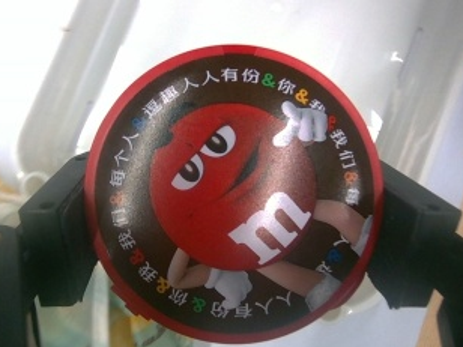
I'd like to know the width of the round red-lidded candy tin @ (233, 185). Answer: 72 mm
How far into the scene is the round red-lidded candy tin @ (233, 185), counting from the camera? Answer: 79 mm
